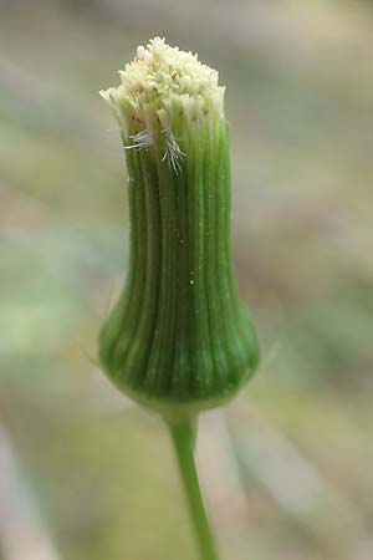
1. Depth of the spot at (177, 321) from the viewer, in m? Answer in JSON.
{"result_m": 0.063}
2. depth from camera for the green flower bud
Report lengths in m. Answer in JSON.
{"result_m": 0.061}
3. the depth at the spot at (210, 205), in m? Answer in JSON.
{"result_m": 0.061}
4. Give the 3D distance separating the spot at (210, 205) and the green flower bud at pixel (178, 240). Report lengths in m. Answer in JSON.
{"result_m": 0.002}
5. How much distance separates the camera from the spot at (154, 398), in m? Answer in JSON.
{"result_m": 0.063}
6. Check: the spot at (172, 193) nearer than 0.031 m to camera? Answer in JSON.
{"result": false}
